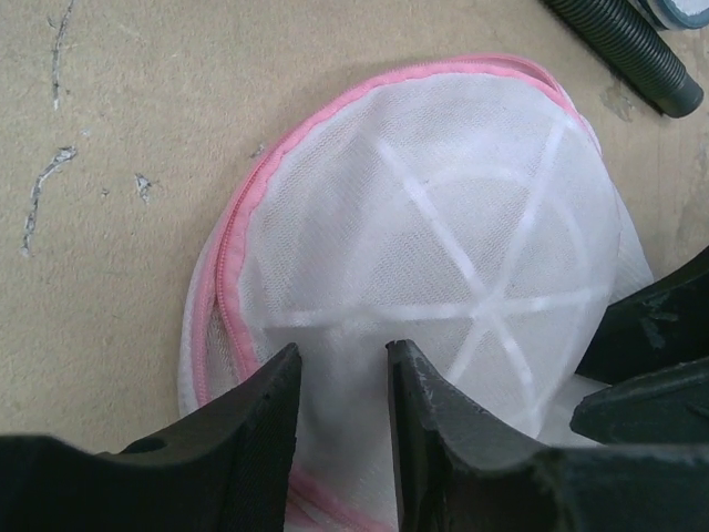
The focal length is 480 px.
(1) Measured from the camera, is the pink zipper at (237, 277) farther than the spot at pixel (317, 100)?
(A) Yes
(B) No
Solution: (B) No
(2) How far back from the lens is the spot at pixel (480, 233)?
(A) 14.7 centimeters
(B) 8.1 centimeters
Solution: (A) 14.7 centimeters
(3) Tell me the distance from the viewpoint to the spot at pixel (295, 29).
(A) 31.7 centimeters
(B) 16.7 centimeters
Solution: (B) 16.7 centimeters
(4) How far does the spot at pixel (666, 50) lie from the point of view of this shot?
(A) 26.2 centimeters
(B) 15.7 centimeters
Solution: (A) 26.2 centimeters
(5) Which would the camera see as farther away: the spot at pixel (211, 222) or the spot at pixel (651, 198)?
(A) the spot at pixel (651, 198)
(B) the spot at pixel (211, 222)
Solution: (A) the spot at pixel (651, 198)
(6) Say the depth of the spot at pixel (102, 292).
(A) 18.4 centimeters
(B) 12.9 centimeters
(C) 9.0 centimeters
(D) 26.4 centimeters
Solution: (B) 12.9 centimeters
